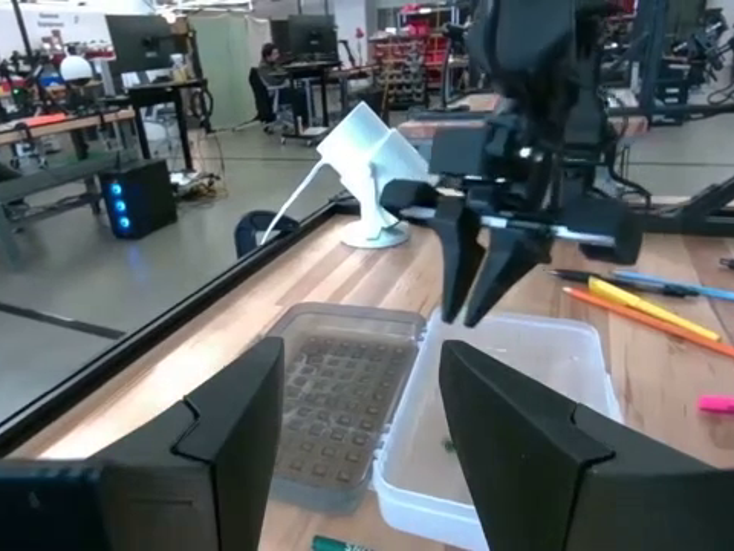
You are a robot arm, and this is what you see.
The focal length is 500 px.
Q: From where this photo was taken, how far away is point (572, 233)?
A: 33 centimeters.
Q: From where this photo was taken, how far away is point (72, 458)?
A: 34 centimeters.
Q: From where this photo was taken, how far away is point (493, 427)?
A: 8 centimeters.
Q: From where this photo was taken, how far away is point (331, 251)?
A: 70 centimeters.
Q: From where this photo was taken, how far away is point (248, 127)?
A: 554 centimeters.
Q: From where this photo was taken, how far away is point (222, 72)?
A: 499 centimeters.
